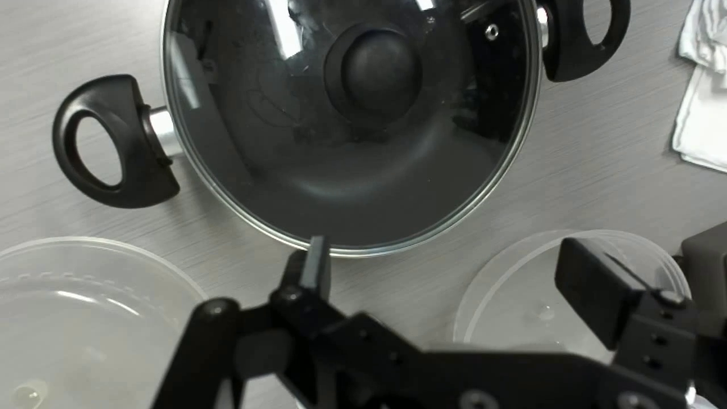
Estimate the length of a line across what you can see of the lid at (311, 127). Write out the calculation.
True size ≈ 23.9 cm
Edges: (176, 127), (526, 127)
Apparent size = 526 - 176 = 350 px
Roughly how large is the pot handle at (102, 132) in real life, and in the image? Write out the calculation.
True size ≈ 7.7 cm
Edges: (82, 85), (133, 207)
Apparent size = √((133 - 82)² + (207 - 85)²) = 132 px
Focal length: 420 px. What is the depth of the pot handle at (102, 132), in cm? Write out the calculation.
Distance from the camera = focal length · true size / apparent size = 420 · 7.7 / 132 = 24.5 cm
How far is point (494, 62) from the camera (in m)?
0.300
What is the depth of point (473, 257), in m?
0.437
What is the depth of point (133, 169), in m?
0.260
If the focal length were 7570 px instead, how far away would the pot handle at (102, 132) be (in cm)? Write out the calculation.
Distance from the camera = focal length · true size / apparent size = 7570 · 7.7 / 132 = 441.6 cm
